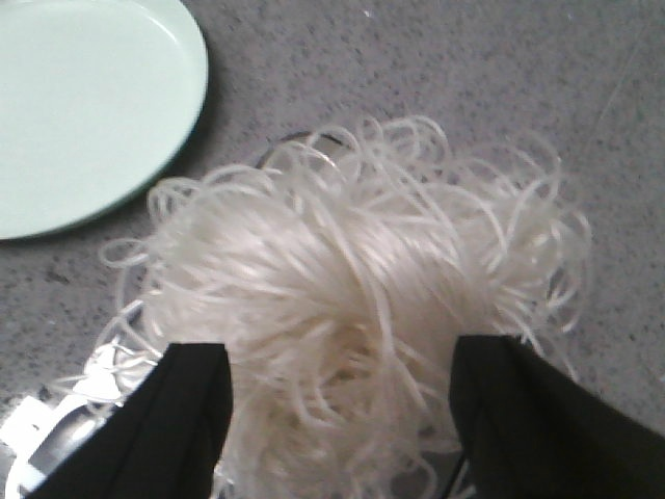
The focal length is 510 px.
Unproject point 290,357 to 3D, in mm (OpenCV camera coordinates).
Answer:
(-12, 36, 155)

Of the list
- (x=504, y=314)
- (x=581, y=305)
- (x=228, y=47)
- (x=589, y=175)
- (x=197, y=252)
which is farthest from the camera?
(x=228, y=47)

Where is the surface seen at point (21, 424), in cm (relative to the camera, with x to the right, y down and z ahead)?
(-13.1, 7.9, 21.9)

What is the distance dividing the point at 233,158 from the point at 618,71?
9.61 inches

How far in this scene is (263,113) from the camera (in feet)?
0.946

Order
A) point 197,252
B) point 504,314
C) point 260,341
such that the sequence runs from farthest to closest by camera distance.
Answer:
1. point 504,314
2. point 197,252
3. point 260,341

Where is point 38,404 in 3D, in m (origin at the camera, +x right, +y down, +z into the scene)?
(-0.125, 0.072, 0.222)

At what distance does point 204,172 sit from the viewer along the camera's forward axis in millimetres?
270

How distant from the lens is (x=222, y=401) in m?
0.099

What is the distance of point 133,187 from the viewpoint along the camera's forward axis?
0.809 ft

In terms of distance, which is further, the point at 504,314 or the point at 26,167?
the point at 26,167

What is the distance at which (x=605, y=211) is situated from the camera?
0.279 meters

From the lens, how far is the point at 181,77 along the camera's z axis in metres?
0.286

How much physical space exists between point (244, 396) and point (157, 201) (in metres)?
0.139

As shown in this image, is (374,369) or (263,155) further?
(263,155)

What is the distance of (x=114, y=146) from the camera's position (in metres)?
0.271

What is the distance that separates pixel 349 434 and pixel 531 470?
0.090 meters

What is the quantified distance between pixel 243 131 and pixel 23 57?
0.442 ft

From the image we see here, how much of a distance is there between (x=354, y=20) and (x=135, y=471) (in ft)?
1.014

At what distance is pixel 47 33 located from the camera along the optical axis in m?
0.301

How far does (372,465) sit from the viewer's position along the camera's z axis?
0.527ft

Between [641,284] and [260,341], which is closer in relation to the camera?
[260,341]

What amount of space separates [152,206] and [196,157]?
0.120 ft
